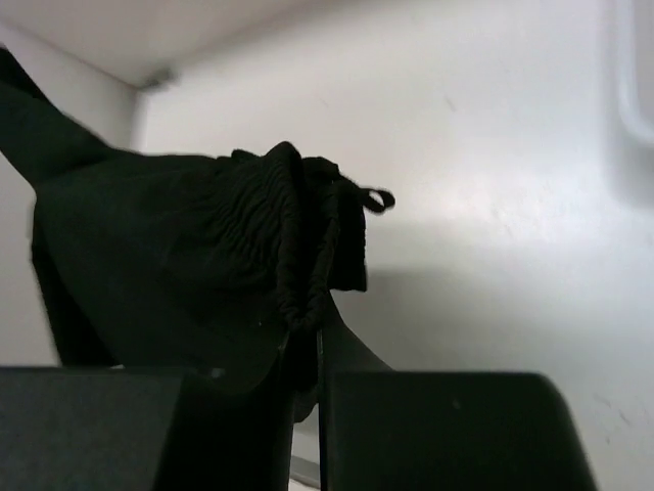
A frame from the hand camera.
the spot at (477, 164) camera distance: 19 inches.
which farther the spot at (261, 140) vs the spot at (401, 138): The spot at (261, 140).
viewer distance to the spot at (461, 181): 19 inches.
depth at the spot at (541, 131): 17 inches.
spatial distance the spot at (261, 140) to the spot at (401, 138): 10 inches.
